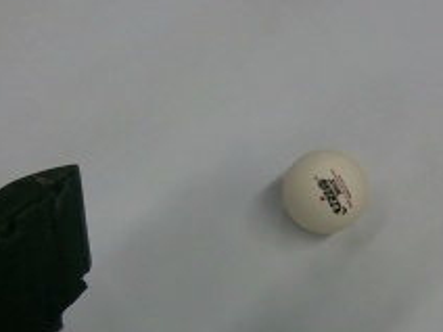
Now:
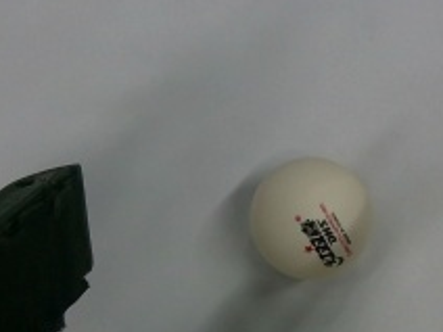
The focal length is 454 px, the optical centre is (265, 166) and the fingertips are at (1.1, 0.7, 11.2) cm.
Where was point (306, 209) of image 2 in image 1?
[321, 172]
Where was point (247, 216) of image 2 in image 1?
[281, 192]
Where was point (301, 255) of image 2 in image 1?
[317, 204]
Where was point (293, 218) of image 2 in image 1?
[312, 178]
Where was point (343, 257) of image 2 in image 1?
[346, 208]
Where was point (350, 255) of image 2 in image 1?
[350, 208]
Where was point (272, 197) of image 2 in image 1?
[297, 170]
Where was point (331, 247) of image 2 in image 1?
[337, 198]
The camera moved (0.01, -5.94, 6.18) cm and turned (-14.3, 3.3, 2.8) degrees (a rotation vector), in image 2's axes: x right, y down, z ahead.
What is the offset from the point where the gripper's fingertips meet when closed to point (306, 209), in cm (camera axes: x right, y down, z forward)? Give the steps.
In image 1: (321, 172)
Lens distortion: small
With the camera's turn undone = (321, 172) rotated by (14.3, -3.3, -2.8) degrees = (293, 55)
Shift in y = 55 − 209 = -154 px
Pixels from centre = 55 − 166 = -111 px
Depth = (focal length × move down − pixels from centre × move ahead) / shift = (454 × (-5.94) − (-111) × 6.18) / (-154) = (-2696.76 − (-685.98)) / (-154) = -2010.78 / (-154) = 13.1 cm
Right of the camera = (x − centre x) × depth / focal length = (306 − 265) × 13.1 / 454 = 1.2 cm
Down from the camera = (y − centre y) × depth / focal length = (209 − 166) × 13.1 / 454 = 1.2 cm
From the fingertips = (right, down, depth) − fingertips = (1.2, 1.2, 13.1) − (1.1, 0.7, 11.2) = (0.1, 0.5, 1.9) cm
Would the fingertips close on that exact spot? no
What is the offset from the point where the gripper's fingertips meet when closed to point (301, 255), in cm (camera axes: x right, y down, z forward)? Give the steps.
In image 1: (317, 204)
Lens distortion: small
With the camera's turn undone = (317, 204) rotated by (14.3, -3.3, -2.8) degrees = (290, 88)
Shift in y = 88 − 255 = -167 px
Pixels from centre = 88 − 166 = -78 px
Depth = (focal length × move down − pixels from centre × move ahead) / shift = (454 × (-5.94) − (-78) × 6.18) / (-167) = (-2696.76 − (-482.04)) / (-167) = -2214.72 / (-167) = 13.3 cm
Right of the camera = (x − centre x) × depth / focal length = (301 − 265) × 13.3 / 454 = 1.1 cm
Down from the camera = (y − centre y) × depth / focal length = (255 − 166) × 13.3 / 454 = 2.6 cm
From the fingertips = (right, down, depth) − fingertips = (1.1, 2.6, 13.3) − (1.1, 0.7, 11.2) = (0.0, 1.9, 2.1) cm
Would the fingertips close on that exact spot? no
